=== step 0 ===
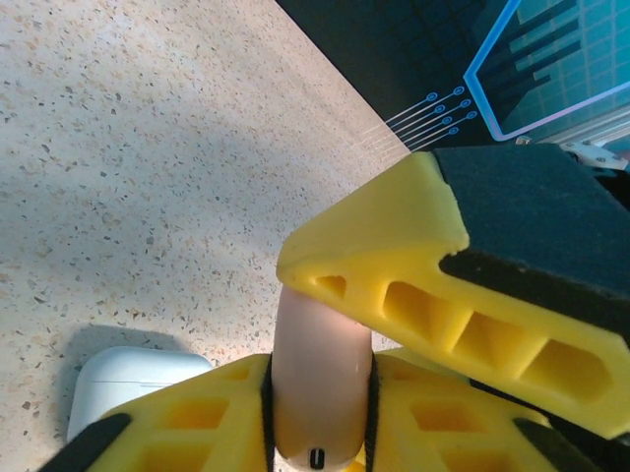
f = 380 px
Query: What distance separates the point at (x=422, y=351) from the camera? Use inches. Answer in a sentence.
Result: The point at (x=422, y=351) has a depth from the camera of 2.6 inches.
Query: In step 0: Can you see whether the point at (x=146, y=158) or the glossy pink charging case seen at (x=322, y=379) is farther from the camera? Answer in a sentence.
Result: Of the pair the point at (x=146, y=158) and the glossy pink charging case seen at (x=322, y=379), the one farther out is the point at (x=146, y=158).
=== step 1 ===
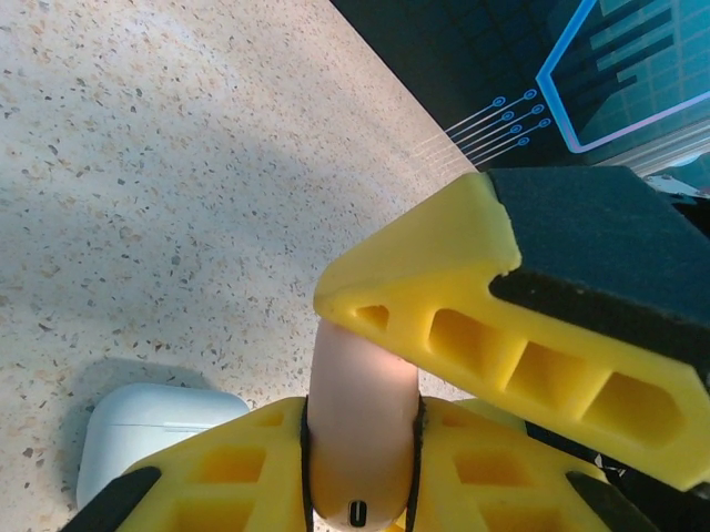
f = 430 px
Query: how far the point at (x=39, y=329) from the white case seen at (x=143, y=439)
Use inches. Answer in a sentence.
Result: The estimated distance from the white case seen at (x=143, y=439) to the point at (x=39, y=329) is 1.9 inches.
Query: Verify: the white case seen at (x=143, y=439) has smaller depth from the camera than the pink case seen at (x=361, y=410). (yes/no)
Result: no
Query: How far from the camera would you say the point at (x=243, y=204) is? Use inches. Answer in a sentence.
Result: The estimated depth of the point at (x=243, y=204) from the camera is 9.3 inches.
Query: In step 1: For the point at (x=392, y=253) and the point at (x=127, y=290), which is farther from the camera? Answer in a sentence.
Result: Between the point at (x=392, y=253) and the point at (x=127, y=290), the one lying at greater depth is the point at (x=127, y=290).
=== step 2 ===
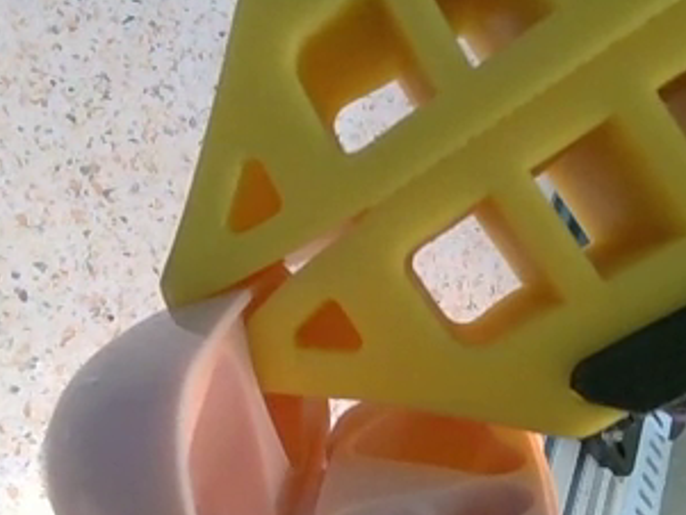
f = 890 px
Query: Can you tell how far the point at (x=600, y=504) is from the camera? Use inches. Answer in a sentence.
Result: The distance from the camera to the point at (x=600, y=504) is 17.6 inches.
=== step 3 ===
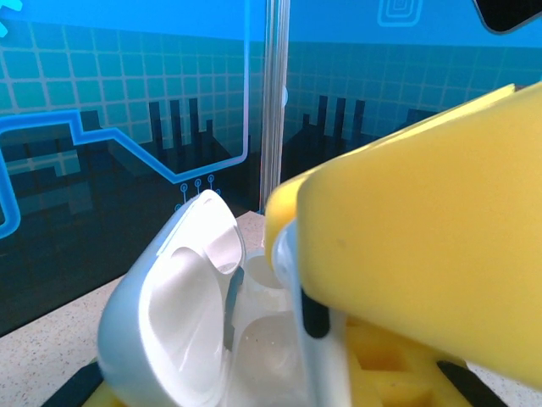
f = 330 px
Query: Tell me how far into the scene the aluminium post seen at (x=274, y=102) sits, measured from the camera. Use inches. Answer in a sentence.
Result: From the look of it, the aluminium post seen at (x=274, y=102) is 30.6 inches from the camera.
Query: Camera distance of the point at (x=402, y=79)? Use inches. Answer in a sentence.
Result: The camera sees the point at (x=402, y=79) at a depth of 24.3 inches.
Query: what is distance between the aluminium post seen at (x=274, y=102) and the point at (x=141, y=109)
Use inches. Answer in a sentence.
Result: Between the aluminium post seen at (x=274, y=102) and the point at (x=141, y=109), the distance is 13.1 inches.
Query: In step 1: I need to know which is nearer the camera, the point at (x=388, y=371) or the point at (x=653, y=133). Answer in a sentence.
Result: Weighing the point at (x=388, y=371) against the point at (x=653, y=133) for camera distance, the nearer is the point at (x=388, y=371).
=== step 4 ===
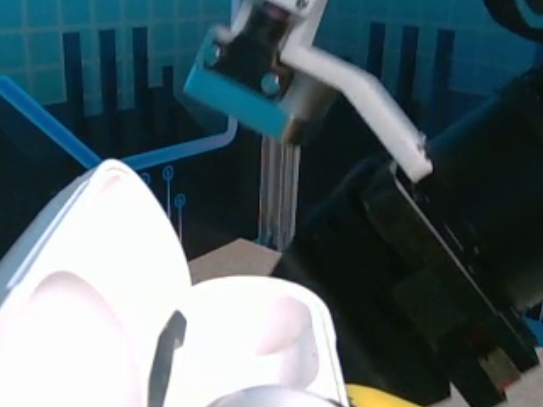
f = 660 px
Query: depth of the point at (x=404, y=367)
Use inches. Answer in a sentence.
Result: The point at (x=404, y=367) is at a depth of 7.2 inches.
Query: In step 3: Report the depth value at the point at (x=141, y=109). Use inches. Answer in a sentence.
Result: The camera sees the point at (x=141, y=109) at a depth of 21.4 inches.
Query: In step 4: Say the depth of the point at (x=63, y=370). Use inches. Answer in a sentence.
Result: The distance from the camera to the point at (x=63, y=370) comes out to 2.6 inches.
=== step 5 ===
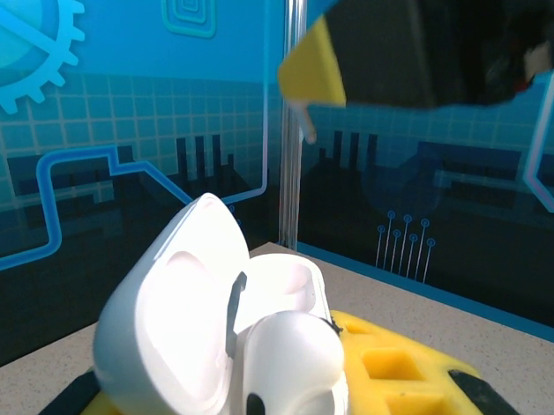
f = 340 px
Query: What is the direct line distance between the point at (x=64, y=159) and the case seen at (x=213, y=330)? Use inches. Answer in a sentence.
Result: The direct distance between the point at (x=64, y=159) and the case seen at (x=213, y=330) works out to 21.1 inches.
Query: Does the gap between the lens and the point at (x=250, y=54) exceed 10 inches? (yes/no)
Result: yes
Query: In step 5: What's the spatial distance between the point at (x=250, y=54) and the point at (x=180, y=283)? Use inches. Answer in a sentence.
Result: A string stretched from the point at (x=250, y=54) to the point at (x=180, y=283) would measure 29.7 inches.
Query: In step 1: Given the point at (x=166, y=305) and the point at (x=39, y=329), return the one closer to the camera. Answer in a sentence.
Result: Between the point at (x=166, y=305) and the point at (x=39, y=329), the one more in the foreground is the point at (x=39, y=329).
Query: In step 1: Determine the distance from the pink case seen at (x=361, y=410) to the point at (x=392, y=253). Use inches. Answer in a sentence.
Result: The direct distance between the pink case seen at (x=361, y=410) and the point at (x=392, y=253) works out to 1.1 inches.
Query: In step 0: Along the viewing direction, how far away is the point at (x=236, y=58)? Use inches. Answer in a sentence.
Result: The camera sees the point at (x=236, y=58) at a depth of 12.9 inches.
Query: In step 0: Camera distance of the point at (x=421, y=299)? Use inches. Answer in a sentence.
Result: The point at (x=421, y=299) sits 2.7 inches from the camera.
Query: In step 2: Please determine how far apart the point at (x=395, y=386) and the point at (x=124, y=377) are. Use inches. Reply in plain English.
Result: Straight-line distance, the point at (x=395, y=386) to the point at (x=124, y=377): 0.8 inches.
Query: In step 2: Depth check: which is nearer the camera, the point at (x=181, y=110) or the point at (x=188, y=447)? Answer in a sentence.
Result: Of the point at (x=188, y=447) and the point at (x=181, y=110), the one nearer the lens is the point at (x=188, y=447).
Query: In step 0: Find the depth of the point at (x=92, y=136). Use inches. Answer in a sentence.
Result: The point at (x=92, y=136) sits 7.5 inches from the camera.
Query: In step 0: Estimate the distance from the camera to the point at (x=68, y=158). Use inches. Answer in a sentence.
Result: The point at (x=68, y=158) has a depth from the camera of 6.9 inches.
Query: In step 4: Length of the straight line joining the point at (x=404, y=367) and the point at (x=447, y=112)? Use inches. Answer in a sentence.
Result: The 3D distance between the point at (x=404, y=367) and the point at (x=447, y=112) comes to 24.4 inches.
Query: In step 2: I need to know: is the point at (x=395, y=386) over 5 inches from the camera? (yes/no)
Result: no
